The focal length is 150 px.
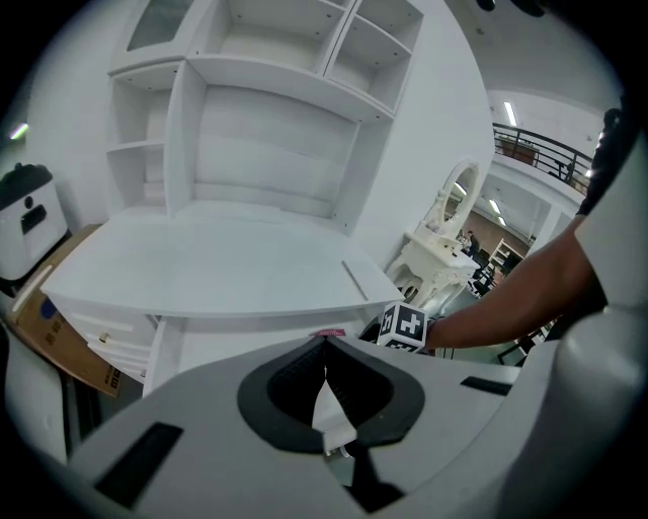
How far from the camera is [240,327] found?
332 millimetres

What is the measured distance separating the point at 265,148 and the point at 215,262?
1.788 ft

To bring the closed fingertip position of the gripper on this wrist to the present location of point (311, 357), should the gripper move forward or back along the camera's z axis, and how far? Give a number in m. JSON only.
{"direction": "back", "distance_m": 0.025}

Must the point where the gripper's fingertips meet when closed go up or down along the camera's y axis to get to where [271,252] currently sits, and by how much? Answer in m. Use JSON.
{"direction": "up", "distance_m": 0.074}

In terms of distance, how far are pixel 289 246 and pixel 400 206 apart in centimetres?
90.9

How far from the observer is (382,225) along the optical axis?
103.4 cm

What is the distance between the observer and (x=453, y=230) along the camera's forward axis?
138.4 centimetres

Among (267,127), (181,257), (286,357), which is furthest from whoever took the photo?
(267,127)

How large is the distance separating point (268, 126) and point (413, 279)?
5.196 feet

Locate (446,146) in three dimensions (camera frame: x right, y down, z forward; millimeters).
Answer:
(899, -833, 780)

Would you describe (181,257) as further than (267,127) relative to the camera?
No

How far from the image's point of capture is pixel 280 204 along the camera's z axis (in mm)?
709

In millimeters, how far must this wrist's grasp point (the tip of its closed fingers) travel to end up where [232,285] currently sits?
249

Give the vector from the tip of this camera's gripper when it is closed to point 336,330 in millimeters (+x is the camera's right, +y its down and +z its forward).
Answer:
(30, 136, 280)

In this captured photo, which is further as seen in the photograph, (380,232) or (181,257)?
(380,232)

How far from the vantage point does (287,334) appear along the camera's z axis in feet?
1.188

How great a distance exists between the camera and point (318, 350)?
0.093 meters

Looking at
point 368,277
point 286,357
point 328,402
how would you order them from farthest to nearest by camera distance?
1. point 368,277
2. point 328,402
3. point 286,357

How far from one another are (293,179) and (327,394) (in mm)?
796

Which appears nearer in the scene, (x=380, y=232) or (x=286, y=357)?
(x=286, y=357)

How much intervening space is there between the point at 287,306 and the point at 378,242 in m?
1.002

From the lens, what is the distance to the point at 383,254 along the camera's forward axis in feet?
4.048

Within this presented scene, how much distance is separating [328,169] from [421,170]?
0.691m

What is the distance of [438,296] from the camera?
5.662 feet

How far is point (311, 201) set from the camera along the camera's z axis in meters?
0.751

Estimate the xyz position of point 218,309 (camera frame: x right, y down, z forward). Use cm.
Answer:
(-17.6, 8.3, 22.3)

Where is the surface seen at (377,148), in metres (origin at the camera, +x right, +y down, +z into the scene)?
(0.215, -0.442, 0.507)
